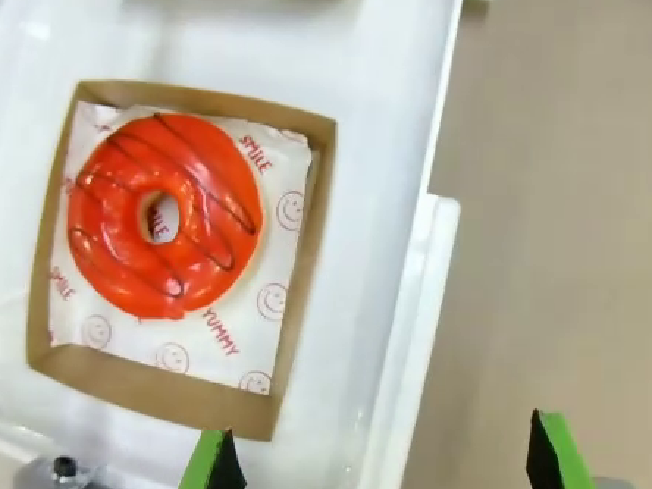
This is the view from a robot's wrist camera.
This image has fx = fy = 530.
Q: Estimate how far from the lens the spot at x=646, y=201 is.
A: Around 9.5 in
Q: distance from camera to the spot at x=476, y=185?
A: Around 9.8 in
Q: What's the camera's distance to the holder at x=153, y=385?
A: Around 9.7 in
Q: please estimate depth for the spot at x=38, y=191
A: Around 10.5 in
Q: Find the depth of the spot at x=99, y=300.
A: Around 10.1 in
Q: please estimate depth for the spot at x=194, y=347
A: Around 10.1 in
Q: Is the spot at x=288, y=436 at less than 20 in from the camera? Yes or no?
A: Yes
